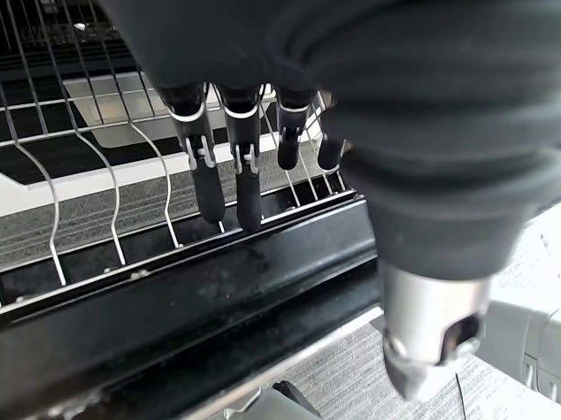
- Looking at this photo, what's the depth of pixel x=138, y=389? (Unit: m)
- 0.11 m or so.
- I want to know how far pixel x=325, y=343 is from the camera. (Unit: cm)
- 13 cm from the camera.
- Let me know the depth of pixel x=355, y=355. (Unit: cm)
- Looks like 76 cm.
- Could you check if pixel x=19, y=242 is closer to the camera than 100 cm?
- yep
